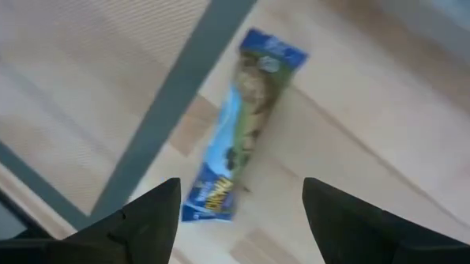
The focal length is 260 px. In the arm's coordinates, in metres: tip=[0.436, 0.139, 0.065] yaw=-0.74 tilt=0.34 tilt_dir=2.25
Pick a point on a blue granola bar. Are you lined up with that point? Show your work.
Blue granola bar: at (242, 127)
Spot straight below the gripper: (268, 141)
Gap right in the image ≈ -0.013 m
Gap up in the image ≈ 0.013 m
Image right, in the arm's axes = (cos(yaw), sin(yaw)) = (cos(-0.74), sin(-0.74)) = (0.738, -0.674)
Image up, in the arm's axes = (-sin(yaw), cos(yaw)) = (0.674, 0.738)
Move = gap right × image right + gap up × image up = -0.013 × (0.738, -0.674) + 0.013 × (0.674, 0.738) = (-0.001, 0.018) m
Goal = tip + move = (0.436, 0.139) + (-0.001, 0.018) = (0.435, 0.157) m
Length of the move = √((-0.001)² + 0.018²) = 0.018 m
Lined up (within 0.02 m)? 0.018 < 0.02, so yes
